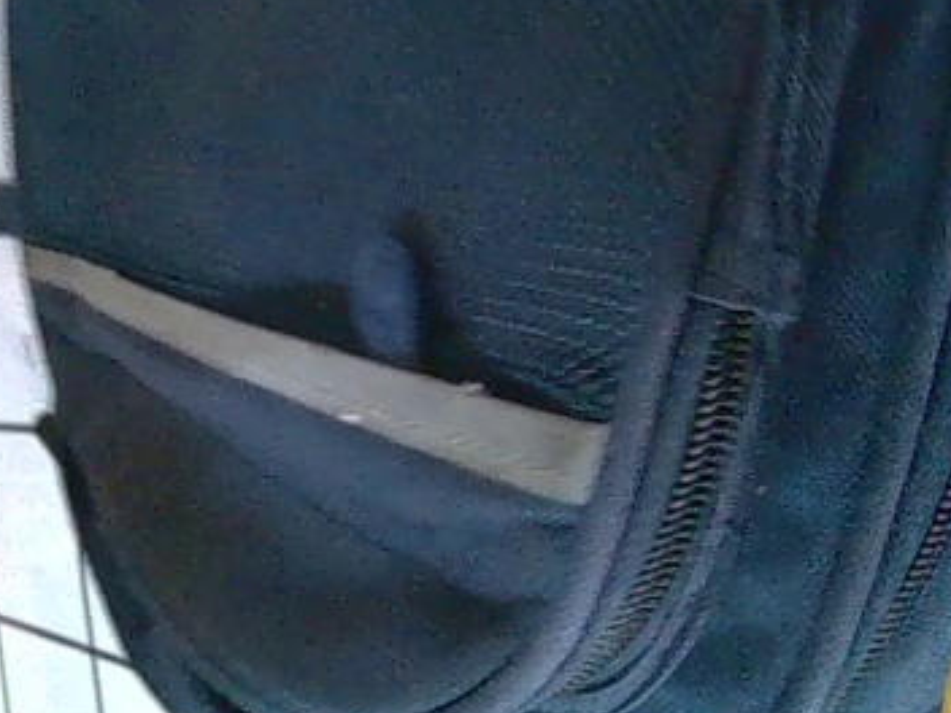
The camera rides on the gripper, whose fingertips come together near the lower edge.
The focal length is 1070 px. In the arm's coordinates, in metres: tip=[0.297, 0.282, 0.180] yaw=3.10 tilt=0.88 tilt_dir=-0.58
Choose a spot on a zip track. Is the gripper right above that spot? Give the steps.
Zip track: at (709, 428)
Going straight down, the gripper lands at: (659, 591)
Error right in the picture: about 0.003 m
Error up in the picture: about 0.018 m
Picture right, in the arm's axes = (cos(yaw), sin(yaw)) = (cos(3.10), sin(3.10)) = (-0.999, 0.042)
Picture up, in the arm's axes = (-sin(yaw), cos(yaw)) = (-0.042, -0.999)
Move = error right * picture right + error up * picture up = 0.003 * (-0.999, 0.042) + 0.018 * (-0.042, -0.999) = (-0.004, -0.018) m
New position = tip + move = (0.297, 0.282) + (-0.004, -0.018) = (0.293, 0.264) m
Length of the move = sqrt((-0.004)^2 + (-0.018)^2) = 0.018 m
Lined up (within 0.02 m)? 0.018 < 0.02, so yes
